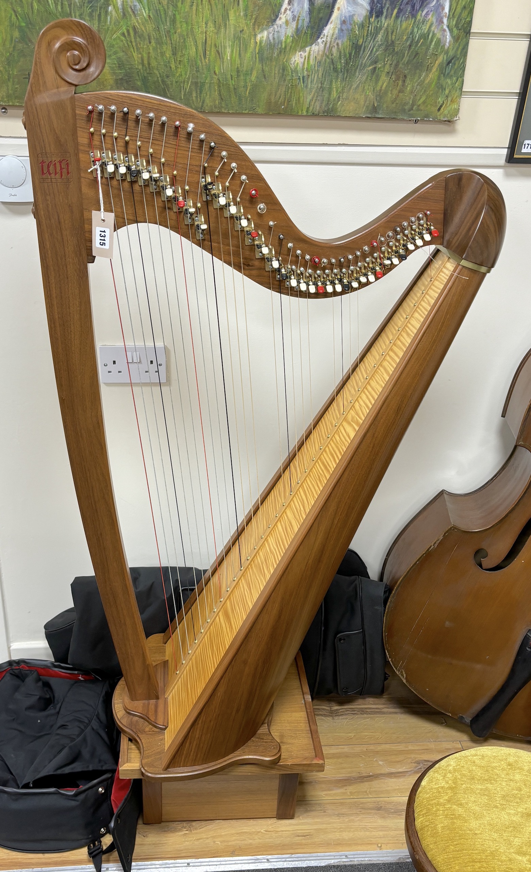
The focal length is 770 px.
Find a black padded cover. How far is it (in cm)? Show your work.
Position in the image: (91, 620)
Edge pixels: (51, 651), (199, 569)
Size in pixels = sqrt((199 - 51)^2 + (651 - 569)^2) = 169 px
Real size: about 38.1 cm
Distance = focal length * real size / size in pixels = 770 * 38.1 / 169 = 173.6 cm
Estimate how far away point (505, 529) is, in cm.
158.1
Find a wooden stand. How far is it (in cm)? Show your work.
Position in the image: (242, 778)
Edge pixels: (145, 818), (317, 731)
Size in pixels = sqrt((317 - 145)^2 + (818 - 731)^2) = 193 px
Real size: about 38.6 cm
Distance = focal length * real size / size in pixels = 770 * 38.6 / 193 = 154.0 cm
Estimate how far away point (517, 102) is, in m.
1.582
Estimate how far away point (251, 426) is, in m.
1.778
